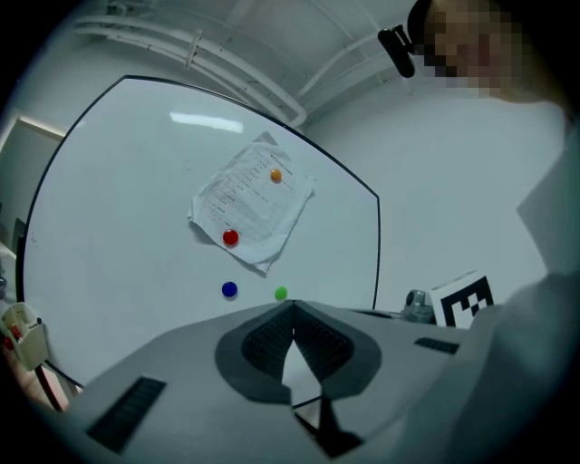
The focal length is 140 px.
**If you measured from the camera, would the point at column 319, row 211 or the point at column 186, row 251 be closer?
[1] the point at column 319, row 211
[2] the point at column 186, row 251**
2

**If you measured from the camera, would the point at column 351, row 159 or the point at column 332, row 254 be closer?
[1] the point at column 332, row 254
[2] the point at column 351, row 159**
1

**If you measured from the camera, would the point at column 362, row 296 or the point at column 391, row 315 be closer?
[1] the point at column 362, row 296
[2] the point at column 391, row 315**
2

